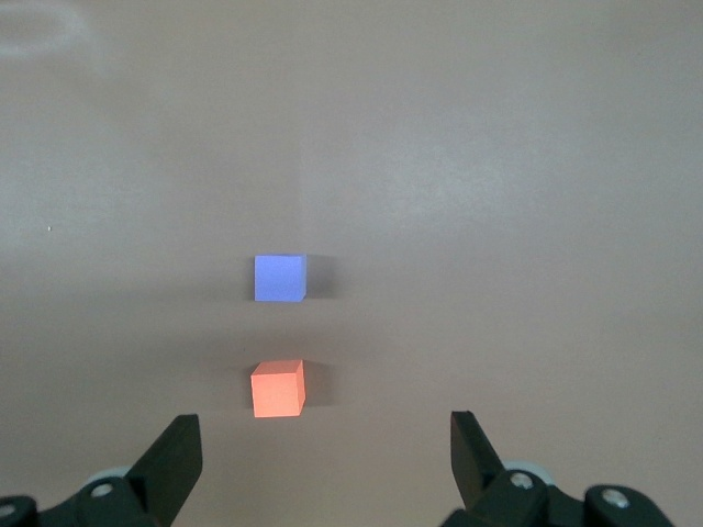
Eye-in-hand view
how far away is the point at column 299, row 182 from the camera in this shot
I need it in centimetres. roughly 59.8 centimetres
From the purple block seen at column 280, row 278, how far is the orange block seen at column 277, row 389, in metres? roughly 0.152 metres
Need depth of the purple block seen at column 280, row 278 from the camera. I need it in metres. roughly 0.553 metres
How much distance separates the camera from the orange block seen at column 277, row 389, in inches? roughly 22.5 inches
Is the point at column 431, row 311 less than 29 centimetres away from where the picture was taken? no
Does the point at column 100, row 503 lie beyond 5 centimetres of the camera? yes
